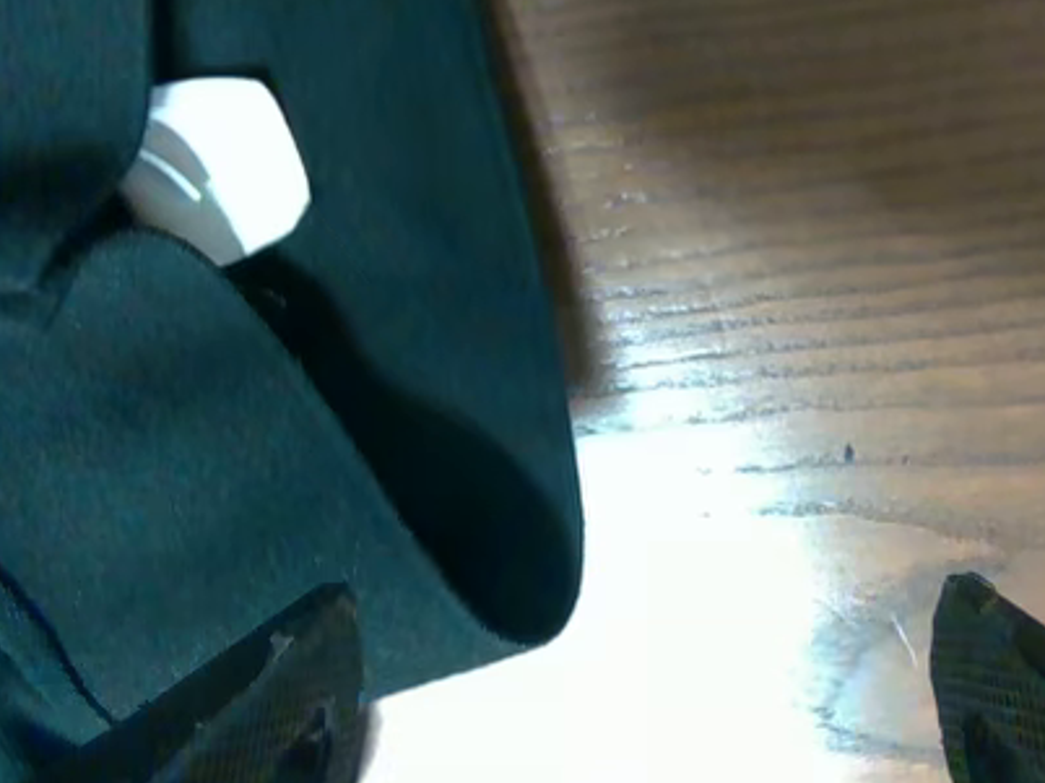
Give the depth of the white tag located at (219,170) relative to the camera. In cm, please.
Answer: 15.2 cm
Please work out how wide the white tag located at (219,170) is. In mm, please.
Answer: 34 mm
